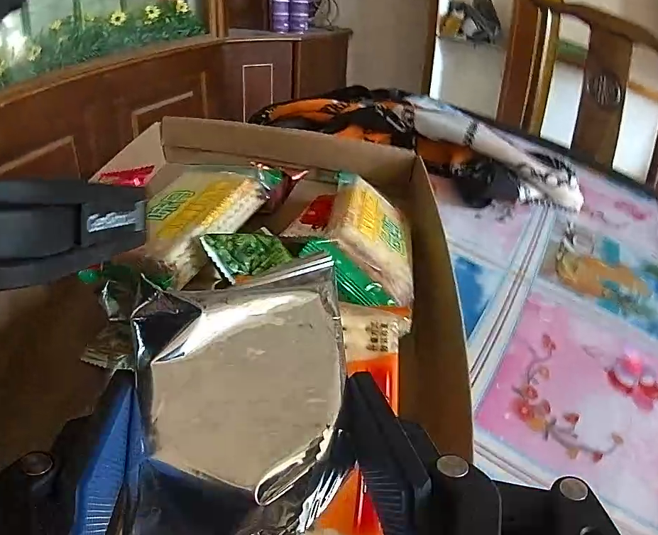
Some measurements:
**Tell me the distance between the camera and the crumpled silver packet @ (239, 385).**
Roughly 10.3 cm.

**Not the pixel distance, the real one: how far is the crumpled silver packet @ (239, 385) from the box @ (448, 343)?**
10.5 cm or so.

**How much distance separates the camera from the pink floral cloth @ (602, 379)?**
Looks like 21.2 cm.

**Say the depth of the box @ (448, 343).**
I'd estimate 17.9 cm.

